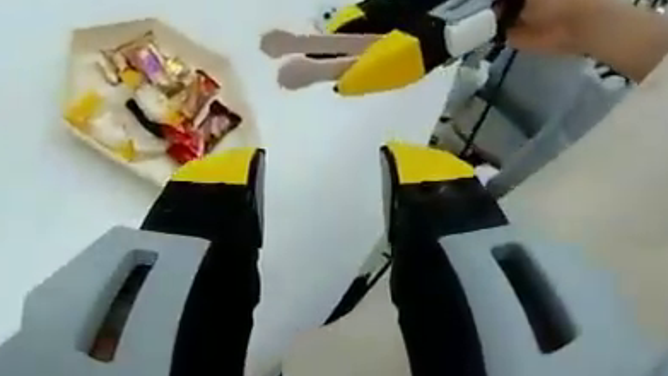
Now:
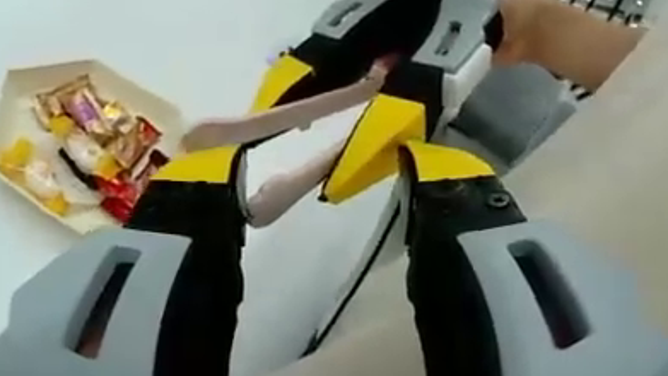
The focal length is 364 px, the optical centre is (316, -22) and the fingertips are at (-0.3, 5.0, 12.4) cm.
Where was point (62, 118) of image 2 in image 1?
[129, 71]
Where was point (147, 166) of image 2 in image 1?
[208, 116]
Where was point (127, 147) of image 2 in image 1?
[189, 98]
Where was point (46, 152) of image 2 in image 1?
[114, 105]
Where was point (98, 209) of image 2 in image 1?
[164, 156]
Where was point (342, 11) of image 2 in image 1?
out of view
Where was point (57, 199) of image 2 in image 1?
[126, 147]
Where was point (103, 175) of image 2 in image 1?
[170, 123]
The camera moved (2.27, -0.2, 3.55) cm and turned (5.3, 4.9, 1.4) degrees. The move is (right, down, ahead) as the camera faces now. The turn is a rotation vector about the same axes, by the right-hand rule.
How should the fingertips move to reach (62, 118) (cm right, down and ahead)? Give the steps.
Match in image 1: (129, 71)
Lens distortion: too large to triangulate
Depth ≈ 24.0 cm
Right of the camera ≈ -22.0 cm
Down from the camera ≈ 12.1 cm
From the fingertips = (right, down, depth) − fingertips = (-22.0, 12.1, 24.0) − (-0.3, 5.0, 12.4) = (-21.7, 7.1, 11.6) cm
If I closed now, would that point be between the fingertips? no
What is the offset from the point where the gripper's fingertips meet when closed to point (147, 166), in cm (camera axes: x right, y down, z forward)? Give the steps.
Match in image 1: (208, 116)
Lens distortion: too large to triangulate
Depth ≈ 28.1 cm
Right of the camera ≈ -15.9 cm
Down from the camera ≈ 17.6 cm
From the fingertips = (right, down, depth) − fingertips = (-15.9, 17.6, 28.1) − (-0.3, 5.0, 12.4) = (-15.6, 12.6, 15.7) cm
If I closed now, would that point be between the fingertips? no
